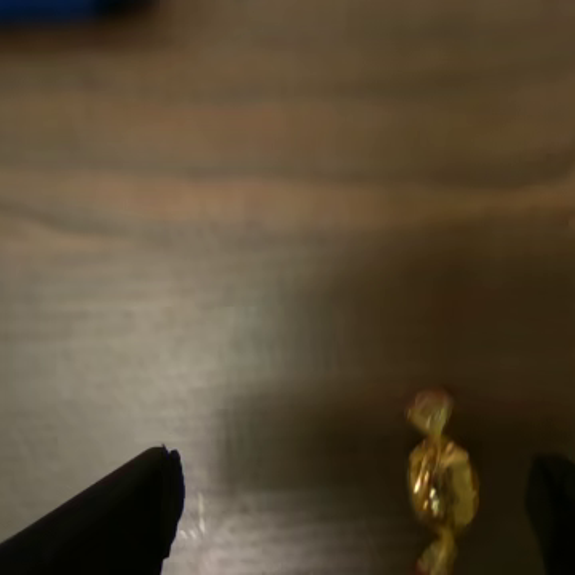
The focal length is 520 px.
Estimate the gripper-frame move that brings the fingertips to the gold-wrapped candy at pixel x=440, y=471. 2.2 centimeters to the right, 4.6 centimeters down, 3.8 centimeters forward.
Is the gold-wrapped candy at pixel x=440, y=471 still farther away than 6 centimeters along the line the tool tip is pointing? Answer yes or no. No.
